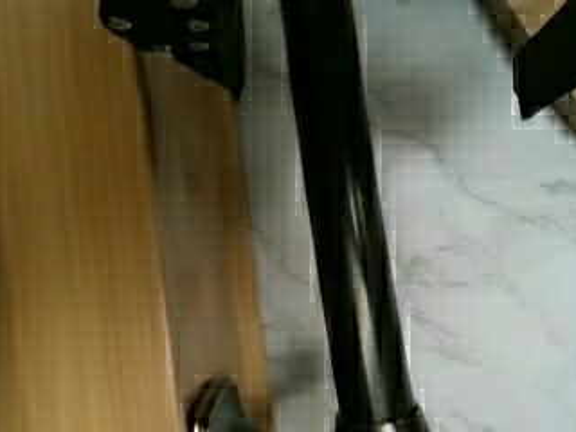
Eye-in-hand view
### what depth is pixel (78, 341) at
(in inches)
4.8 inches or so.

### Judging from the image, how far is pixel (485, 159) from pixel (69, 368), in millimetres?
Just about 191 millimetres.

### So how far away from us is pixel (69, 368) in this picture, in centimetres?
Close to 12.3 centimetres.

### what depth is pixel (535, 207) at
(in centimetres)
Its depth is about 24.3 centimetres.

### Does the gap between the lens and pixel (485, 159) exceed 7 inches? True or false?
true

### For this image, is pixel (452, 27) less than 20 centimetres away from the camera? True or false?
false

